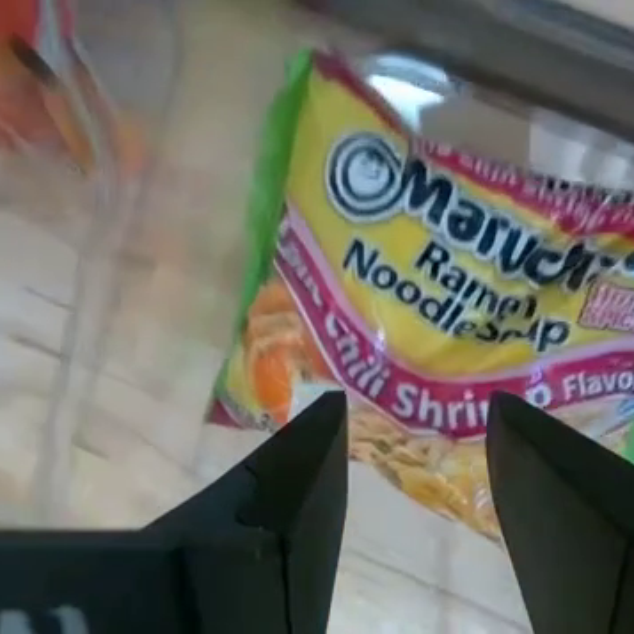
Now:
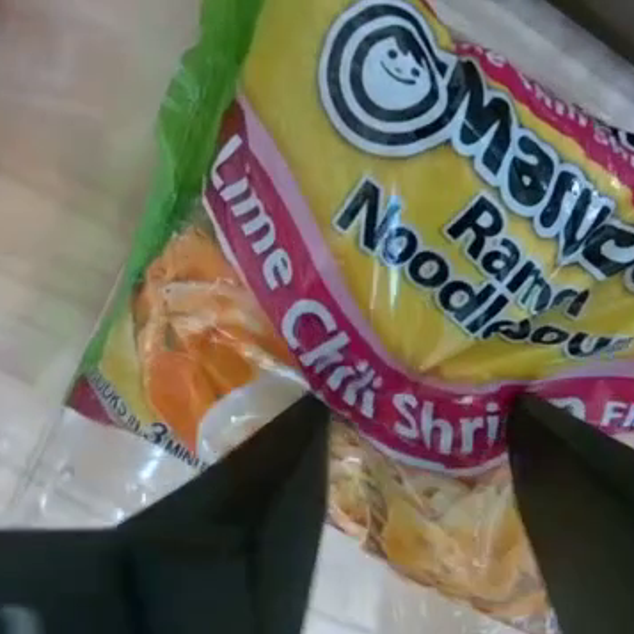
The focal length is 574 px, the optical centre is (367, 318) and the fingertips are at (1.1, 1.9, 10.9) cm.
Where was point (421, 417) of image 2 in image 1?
[420, 401]
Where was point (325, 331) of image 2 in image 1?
[347, 339]
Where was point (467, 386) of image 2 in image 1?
[452, 376]
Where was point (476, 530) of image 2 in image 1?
[466, 471]
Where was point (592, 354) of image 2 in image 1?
[547, 346]
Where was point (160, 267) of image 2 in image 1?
[254, 308]
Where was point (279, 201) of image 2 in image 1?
[309, 257]
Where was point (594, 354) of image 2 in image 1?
[548, 346]
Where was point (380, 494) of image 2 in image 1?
[392, 456]
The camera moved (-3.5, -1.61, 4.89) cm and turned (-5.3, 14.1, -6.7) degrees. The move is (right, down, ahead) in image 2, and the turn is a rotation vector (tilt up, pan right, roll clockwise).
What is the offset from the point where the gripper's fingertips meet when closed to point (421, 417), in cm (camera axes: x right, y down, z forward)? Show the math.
Same point in image 1: (420, 401)
Lens distortion: small
Without the rotation = (420, 401) rotated by (5.3, -14.1, 6.7) degrees = (271, 345)
Parallax in x = 271 - 421 = -150 px
Pixels from centre = 271 - 367 = -96 px
Depth = (focal length × move right - pixels from centre × move ahead) / parallax = (574 × (-3.5) - (-96) × 4.89) / (-150) = (-2009 - (-469.44)) / (-150) = -1539.56 / (-150) = 10.3 cm
Right of the camera = (x - centre x) × depth / focal length = (421 - 367) × 10.3 / 574 = 1.0 cm
Down from the camera = (y - centre y) × depth / focal length = (417 - 318) × 10.3 / 574 = 1.8 cm
Offset = (right, down, depth) - fingertips = (1.0, 1.8, 10.3) - (1.1, 1.9, 10.9) = (-0.1, -0.1, -0.6) cm
Would the fingertips close on that exact spot? yes
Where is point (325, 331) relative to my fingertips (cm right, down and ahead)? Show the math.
Same point in image 1: (347, 339)
Lens distortion: small
Without the rotation = (347, 339) rotated by (5.3, -14.1, 6.7) degrees = (202, 274)
Parallax in x = 202 - 325 = -123 px
Pixels from centre = 202 - 367 = -165 px
Depth = (focal length × move right - pixels from centre × move ahead) / parallax = (574 × (-3.5) - (-165) × 4.89) / (-123) = (-2009 - (-806.85)) / (-123) = -1202.15 / (-123) = 9.8 cm
Right of the camera = (x - centre x) × depth / focal length = (325 - 367) × 9.8 / 574 = -0.7 cm
Down from the camera = (y - centre y) × depth / focal length = (331 - 318) × 9.8 / 574 = 0.2 cm
Offset = (right, down, depth) - fingertips = (-0.7, 0.2, 9.8) - (1.1, 1.9, 10.9) = (-1.8, -1.7, -1.1) cm
Would the fingertips close on that exact spot? no
